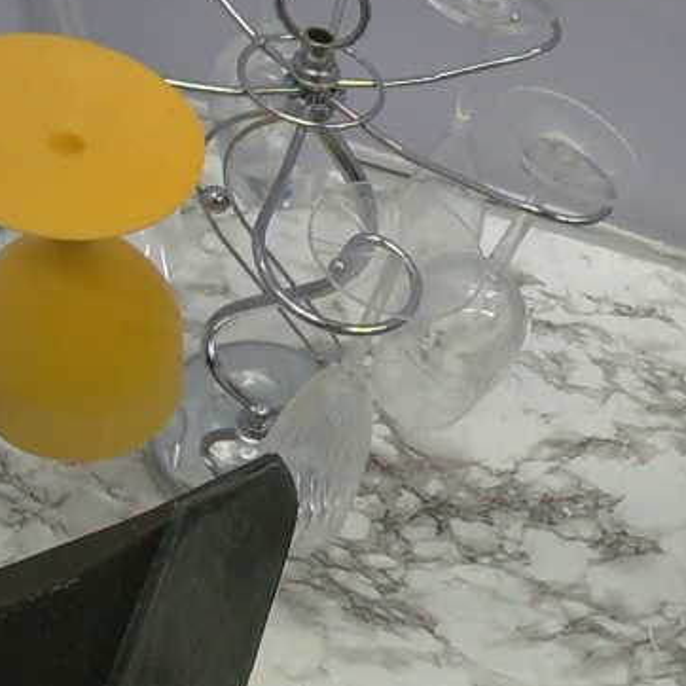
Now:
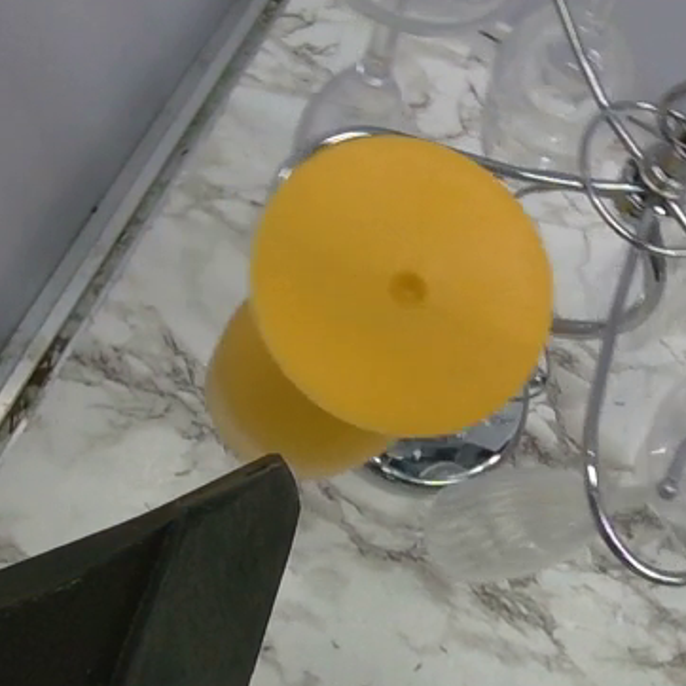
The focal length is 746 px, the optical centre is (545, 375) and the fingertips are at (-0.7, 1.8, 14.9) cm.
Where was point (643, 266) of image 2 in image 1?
[331, 159]
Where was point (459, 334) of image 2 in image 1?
[119, 171]
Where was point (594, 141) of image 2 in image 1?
[250, 61]
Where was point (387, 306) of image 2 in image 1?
[52, 158]
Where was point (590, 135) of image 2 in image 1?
[246, 57]
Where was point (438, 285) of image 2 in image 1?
[93, 138]
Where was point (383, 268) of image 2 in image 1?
[38, 131]
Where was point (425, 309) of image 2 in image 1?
[87, 157]
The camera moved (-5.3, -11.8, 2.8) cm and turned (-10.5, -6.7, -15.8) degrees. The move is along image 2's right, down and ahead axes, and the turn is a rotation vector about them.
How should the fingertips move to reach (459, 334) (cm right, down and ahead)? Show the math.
Match in image 1: (119, 171)
Lens distortion: small
With the camera's turn undone = (119, 171) rotated by (10.5, 6.7, 15.8) degrees = (288, -71)
Parallax in y = -71 - 334 = -405 px
Pixels from centre = -71 - 375 = -446 px
Depth = (focal length * move down - pixels from centre * move ahead) / parallax = (746 * (-11.8) - (-446) * 2.8) / (-405) = (-8802.8 - (-1248.8)) / (-405) = -7554 / (-405) = 18.7 cm
Right of the camera = (x - centre x) * depth / focal length = (459 - 545) * 18.7 / 746 = -2.2 cm
Down from the camera = (y - centre y) * depth / focal length = (334 - 375) * 18.7 / 746 = -1.0 cm
From the fingertips = (right, down, depth) - fingertips = (-2.2, -1.0, 18.7) - (-0.7, 1.8, 14.9) = (-1.5, -2.8, 3.8) cm
Between the fingers? no
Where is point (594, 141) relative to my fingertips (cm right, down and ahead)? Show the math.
Match in image 1: (250, 61)
Lens distortion: small
With the camera's turn undone = (250, 61) rotated by (10.5, 6.7, 15.8) degrees = (441, -165)
Parallax in y = -165 - 141 = -306 px
Pixels from centre = -165 - 375 = -540 px
Depth = (focal length * move down - pixels from centre * move ahead) / parallax = (746 * (-11.8) - (-540) * 2.8) / (-306) = (-8802.8 - (-1512)) / (-306) = -7290.8 / (-306) = 23.8 cm
Right of the camera = (x - centre x) * depth / focal length = (594 - 545) * 23.8 / 746 = 1.6 cm
Down from the camera = (y - centre y) * depth / focal length = (141 - 375) * 23.8 / 746 = -7.5 cm
From the fingertips = (right, down, depth) - fingertips = (1.6, -7.5, 23.8) - (-0.7, 1.8, 14.9) = (2.3, -9.3, 8.9) cm
Between the fingers? no
